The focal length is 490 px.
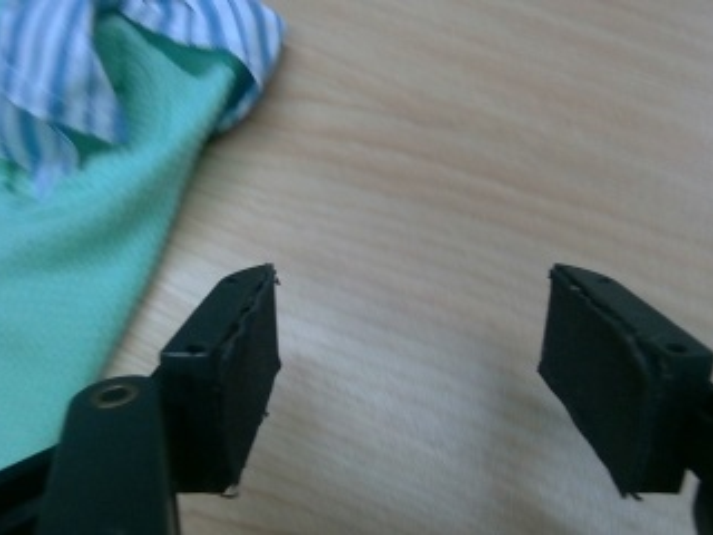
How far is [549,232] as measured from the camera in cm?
13.6

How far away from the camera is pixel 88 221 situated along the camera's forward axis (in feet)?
0.422

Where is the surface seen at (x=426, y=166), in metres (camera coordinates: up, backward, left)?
(0.031, -0.148, -0.022)

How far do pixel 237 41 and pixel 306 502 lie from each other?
0.428 ft

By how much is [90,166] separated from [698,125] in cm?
18.4

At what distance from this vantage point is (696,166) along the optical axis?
0.143m

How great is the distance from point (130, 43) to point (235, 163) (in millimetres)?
48

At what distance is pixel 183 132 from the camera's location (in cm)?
13.8

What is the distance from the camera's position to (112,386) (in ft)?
0.220

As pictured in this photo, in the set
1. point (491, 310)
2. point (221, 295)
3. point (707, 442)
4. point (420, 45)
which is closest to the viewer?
point (707, 442)

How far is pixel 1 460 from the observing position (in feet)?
0.366

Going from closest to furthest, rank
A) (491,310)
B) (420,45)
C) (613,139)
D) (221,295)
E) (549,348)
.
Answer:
1. (221,295)
2. (549,348)
3. (491,310)
4. (613,139)
5. (420,45)

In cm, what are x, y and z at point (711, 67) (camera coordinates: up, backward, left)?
(6.8, -16.1, -12.2)

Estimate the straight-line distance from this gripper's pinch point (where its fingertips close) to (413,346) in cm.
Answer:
1.7

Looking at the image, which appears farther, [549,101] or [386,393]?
[549,101]

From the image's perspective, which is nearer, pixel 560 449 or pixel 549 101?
pixel 560 449

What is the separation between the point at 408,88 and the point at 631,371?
0.399 feet

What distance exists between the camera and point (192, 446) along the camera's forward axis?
0.068 m

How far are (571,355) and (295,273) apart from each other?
74 mm

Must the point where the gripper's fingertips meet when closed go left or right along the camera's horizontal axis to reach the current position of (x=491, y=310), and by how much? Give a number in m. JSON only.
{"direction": "right", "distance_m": 0.023}

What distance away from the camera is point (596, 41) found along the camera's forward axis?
0.555ft

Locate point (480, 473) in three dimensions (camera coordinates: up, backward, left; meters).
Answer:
(-0.046, -0.107, -0.028)

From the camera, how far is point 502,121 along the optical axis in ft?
0.506

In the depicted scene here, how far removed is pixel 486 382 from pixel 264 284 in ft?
0.200

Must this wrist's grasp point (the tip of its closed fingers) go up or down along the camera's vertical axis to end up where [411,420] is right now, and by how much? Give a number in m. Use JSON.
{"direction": "down", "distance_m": 0.029}

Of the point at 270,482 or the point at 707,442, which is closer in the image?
the point at 707,442

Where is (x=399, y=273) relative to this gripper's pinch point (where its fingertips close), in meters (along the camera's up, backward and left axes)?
(0.005, -0.020, 0.000)
